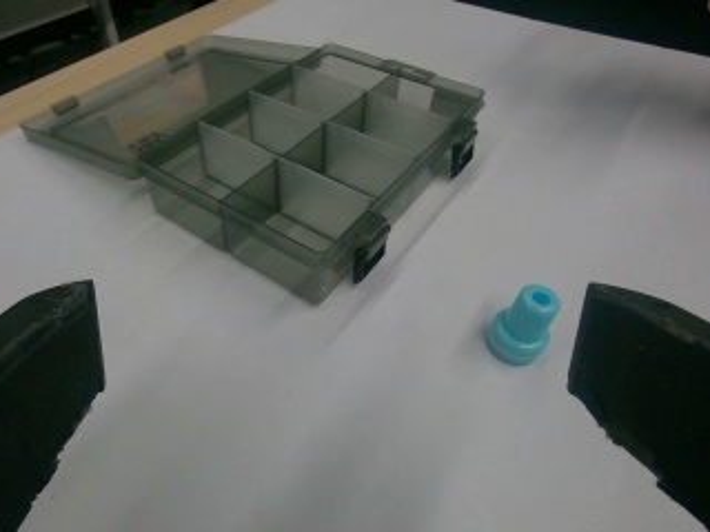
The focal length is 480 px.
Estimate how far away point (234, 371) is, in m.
0.230
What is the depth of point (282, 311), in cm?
25.3
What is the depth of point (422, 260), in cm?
27.8
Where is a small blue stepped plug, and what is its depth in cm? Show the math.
Position in the image: (524, 326)
Endpoints: (497, 356), (558, 295)
Span in the image = √((558 - 497)² + (356 - 295)²) = 86 px
True span ≈ 4.0 cm
Depth = focal length × true span / span in the image = 480 × 4.0 / 86 = 22.3 cm
